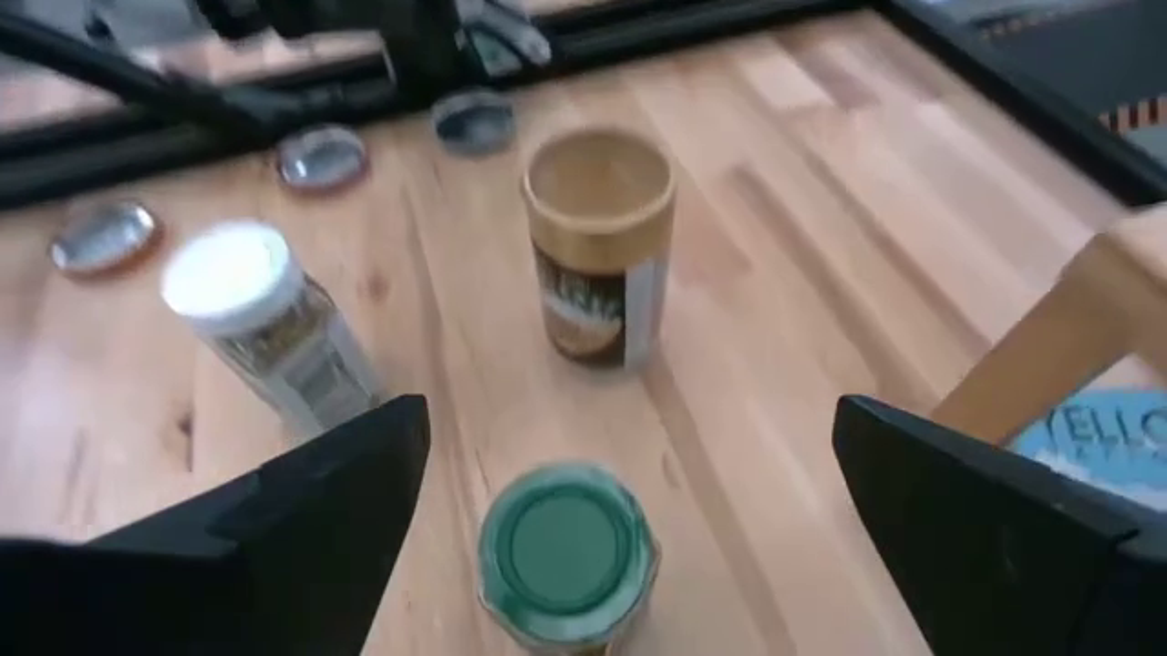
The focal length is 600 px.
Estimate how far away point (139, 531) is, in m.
0.062
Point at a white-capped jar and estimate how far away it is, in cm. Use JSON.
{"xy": [252, 303], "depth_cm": 20.5}
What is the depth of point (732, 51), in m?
0.464
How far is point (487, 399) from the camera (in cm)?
29.7
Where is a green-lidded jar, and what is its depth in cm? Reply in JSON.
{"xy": [569, 554], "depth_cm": 14.8}
